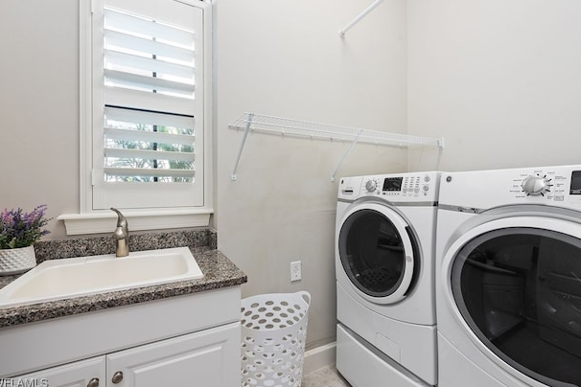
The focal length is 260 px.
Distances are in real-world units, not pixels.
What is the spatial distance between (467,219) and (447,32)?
1.63 metres

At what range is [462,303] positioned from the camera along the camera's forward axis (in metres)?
1.01

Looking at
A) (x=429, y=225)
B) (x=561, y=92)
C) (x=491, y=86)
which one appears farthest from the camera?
(x=491, y=86)

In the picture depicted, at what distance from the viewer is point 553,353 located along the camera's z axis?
0.82 metres

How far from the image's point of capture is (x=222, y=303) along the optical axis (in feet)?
3.34

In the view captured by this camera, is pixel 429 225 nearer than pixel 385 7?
Yes

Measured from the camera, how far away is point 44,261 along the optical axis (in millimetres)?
1200

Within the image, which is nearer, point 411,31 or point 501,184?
point 501,184

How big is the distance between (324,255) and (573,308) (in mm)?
1172

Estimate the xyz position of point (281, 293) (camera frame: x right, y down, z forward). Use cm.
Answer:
(-6, 61, 159)

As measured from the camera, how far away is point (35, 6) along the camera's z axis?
1.20m

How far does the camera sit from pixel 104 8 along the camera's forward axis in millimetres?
1316

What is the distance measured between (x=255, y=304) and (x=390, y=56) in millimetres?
2126

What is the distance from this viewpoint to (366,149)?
1959mm

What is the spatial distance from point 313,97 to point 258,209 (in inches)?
33.3

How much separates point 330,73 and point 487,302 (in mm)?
1569

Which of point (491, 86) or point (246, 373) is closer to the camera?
point (246, 373)

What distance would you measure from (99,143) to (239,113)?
0.74 meters

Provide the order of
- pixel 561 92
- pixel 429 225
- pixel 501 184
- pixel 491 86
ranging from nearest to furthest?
pixel 501 184 < pixel 429 225 < pixel 561 92 < pixel 491 86

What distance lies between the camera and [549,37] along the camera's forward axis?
1380 mm

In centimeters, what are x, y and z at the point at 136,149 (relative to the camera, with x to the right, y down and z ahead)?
(-82, -23, 138)

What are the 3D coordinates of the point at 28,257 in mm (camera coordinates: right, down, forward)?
(-1091, 265, 1074)

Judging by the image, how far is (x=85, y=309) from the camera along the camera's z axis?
0.80m
